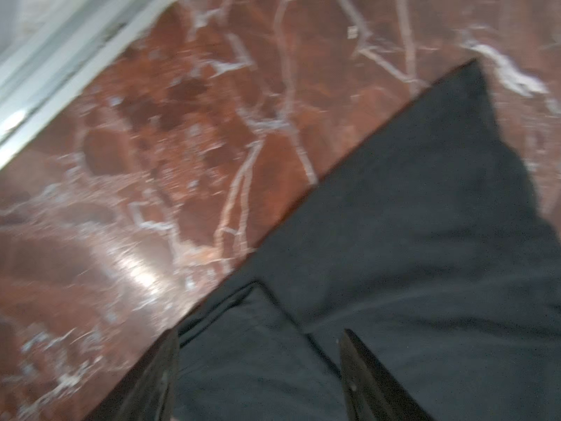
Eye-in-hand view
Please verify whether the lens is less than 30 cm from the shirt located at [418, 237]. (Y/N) Y
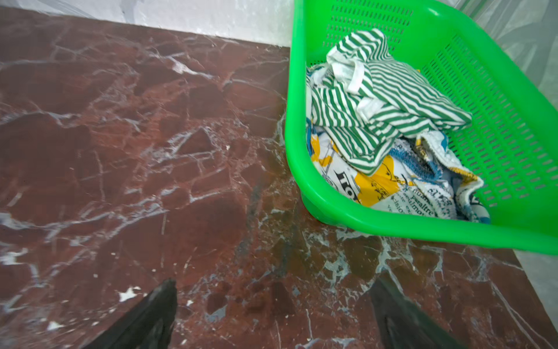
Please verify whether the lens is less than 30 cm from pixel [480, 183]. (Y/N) Y
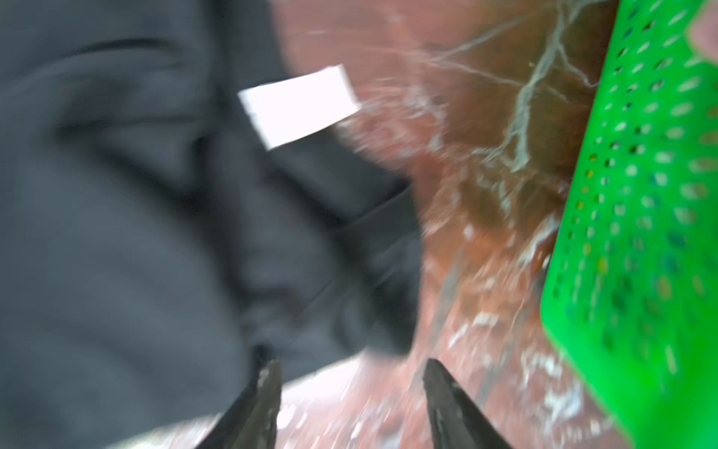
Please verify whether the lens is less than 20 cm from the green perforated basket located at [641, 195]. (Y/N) Y
